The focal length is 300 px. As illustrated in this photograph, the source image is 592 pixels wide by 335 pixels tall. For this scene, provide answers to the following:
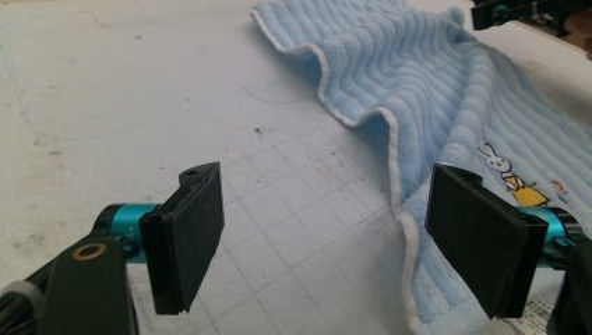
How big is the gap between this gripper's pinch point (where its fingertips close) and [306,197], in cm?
5.9

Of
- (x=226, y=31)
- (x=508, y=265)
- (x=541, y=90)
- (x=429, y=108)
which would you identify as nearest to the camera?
(x=508, y=265)

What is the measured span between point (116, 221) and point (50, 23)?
0.926ft

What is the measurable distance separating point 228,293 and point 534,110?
1.007 ft

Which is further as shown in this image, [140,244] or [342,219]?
[342,219]

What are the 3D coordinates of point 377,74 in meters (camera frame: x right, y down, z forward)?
(0.072, -0.083, 0.270)

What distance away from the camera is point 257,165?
0.600 feet

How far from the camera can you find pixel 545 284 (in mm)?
151

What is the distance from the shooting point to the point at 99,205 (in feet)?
0.486

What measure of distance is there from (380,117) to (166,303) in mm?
200

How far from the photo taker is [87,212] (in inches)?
5.69

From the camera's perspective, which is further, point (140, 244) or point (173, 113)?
point (173, 113)

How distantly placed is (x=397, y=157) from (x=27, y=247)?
192 mm

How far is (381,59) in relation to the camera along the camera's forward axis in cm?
27.3

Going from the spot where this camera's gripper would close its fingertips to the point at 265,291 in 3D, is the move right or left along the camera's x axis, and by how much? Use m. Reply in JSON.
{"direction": "left", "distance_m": 0.023}

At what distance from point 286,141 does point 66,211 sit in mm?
124

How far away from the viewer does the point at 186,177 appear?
0.298 feet

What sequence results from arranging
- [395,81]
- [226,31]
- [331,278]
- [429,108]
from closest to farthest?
[331,278] < [429,108] < [395,81] < [226,31]

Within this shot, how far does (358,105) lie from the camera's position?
0.242m

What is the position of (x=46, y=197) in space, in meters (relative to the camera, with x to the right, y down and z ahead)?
(-0.122, 0.015, 0.147)

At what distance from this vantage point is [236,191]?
16.7 cm

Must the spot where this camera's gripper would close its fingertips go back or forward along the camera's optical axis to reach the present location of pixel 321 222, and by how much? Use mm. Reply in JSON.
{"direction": "forward", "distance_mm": 48}

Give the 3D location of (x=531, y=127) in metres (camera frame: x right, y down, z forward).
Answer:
(0.203, -0.034, 0.260)

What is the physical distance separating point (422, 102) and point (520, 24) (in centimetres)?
39.2

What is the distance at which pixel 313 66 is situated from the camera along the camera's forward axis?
10.84 inches

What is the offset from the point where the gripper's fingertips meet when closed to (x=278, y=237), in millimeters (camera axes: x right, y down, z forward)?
(-18, 28, 38)

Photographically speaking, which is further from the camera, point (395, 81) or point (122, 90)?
point (395, 81)
